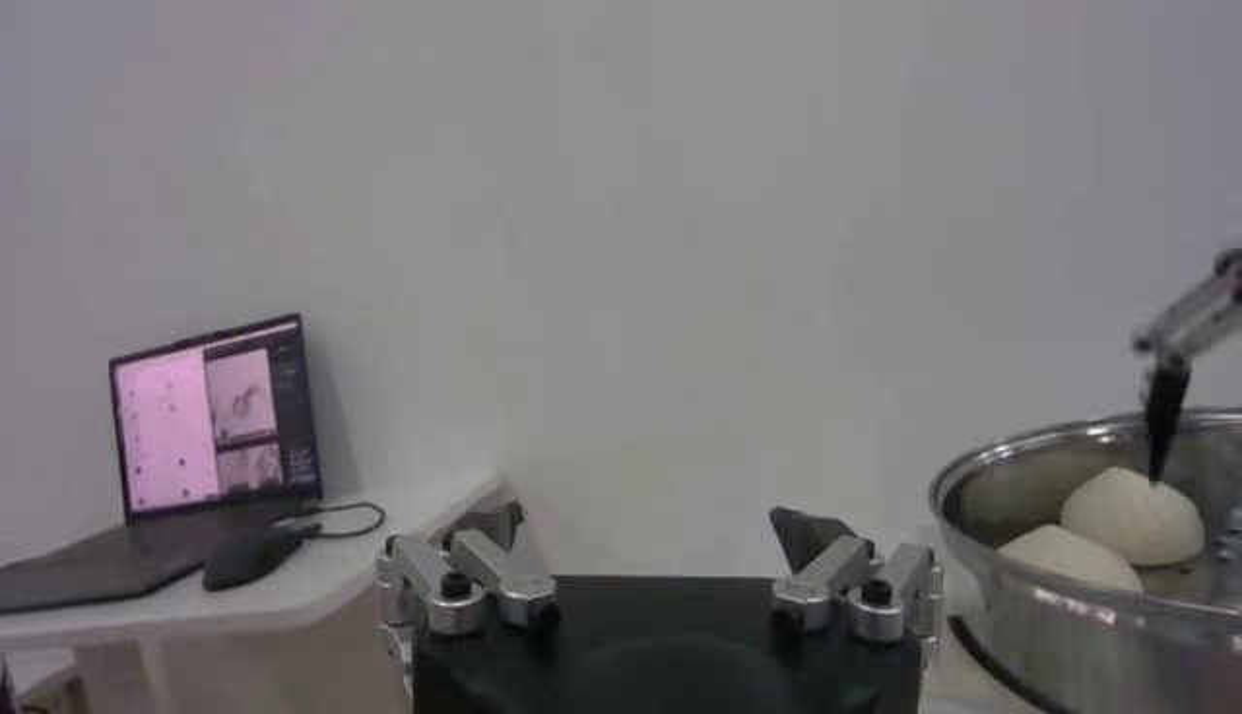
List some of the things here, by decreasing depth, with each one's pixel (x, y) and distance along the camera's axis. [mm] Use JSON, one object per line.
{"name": "black laptop", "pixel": [216, 441], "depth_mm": 892}
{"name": "black computer mouse", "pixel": [243, 559], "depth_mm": 586}
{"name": "white steamed bun", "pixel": [1143, 522], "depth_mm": 395}
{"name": "white steamed bun", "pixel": [1052, 548], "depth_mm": 350}
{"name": "stainless steel pot", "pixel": [1176, 645], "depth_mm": 240}

